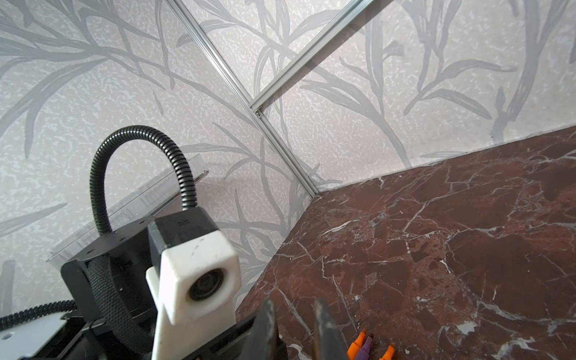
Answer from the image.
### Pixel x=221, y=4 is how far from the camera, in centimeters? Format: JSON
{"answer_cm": 71.9}

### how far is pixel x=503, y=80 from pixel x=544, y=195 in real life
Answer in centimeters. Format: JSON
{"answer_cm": 22.9}

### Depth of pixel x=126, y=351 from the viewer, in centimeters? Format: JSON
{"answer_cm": 20.8}

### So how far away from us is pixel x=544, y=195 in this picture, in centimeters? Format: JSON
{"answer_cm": 35.5}

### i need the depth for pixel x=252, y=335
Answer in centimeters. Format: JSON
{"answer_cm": 7.4}

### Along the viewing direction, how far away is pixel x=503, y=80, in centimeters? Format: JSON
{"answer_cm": 45.9}

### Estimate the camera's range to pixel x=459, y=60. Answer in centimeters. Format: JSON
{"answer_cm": 48.1}

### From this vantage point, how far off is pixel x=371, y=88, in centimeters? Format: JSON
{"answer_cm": 61.6}

